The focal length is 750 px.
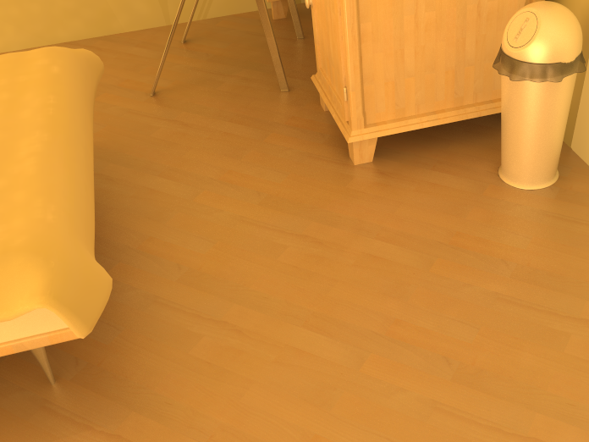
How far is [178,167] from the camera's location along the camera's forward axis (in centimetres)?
253

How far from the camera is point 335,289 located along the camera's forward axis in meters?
1.95

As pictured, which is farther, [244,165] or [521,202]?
[244,165]

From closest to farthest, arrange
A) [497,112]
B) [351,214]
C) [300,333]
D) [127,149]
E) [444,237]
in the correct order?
[300,333] < [444,237] < [351,214] < [497,112] < [127,149]

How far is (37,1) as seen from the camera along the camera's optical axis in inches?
133

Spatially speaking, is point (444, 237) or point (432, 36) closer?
point (444, 237)

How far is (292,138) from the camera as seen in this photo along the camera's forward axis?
8.55 feet

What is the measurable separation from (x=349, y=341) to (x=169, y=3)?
224cm

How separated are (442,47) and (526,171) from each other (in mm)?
457

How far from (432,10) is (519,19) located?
290 mm

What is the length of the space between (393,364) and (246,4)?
234cm

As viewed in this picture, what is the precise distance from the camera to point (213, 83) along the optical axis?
3013 mm

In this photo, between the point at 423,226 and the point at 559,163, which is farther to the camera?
the point at 559,163

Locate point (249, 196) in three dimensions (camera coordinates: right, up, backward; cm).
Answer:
(-14, 7, -234)

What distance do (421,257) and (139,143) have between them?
46.0 inches

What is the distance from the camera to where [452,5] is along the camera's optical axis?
7.24 ft

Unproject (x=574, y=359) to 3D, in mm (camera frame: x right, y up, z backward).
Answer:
(639, -316, -1671)

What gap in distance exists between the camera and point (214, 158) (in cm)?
255

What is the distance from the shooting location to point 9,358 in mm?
1882

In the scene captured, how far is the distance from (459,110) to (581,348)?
963mm

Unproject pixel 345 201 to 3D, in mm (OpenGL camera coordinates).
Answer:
(155, 57, -2267)

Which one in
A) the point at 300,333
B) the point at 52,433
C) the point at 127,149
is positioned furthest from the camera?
the point at 127,149

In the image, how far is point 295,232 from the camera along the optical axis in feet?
7.12
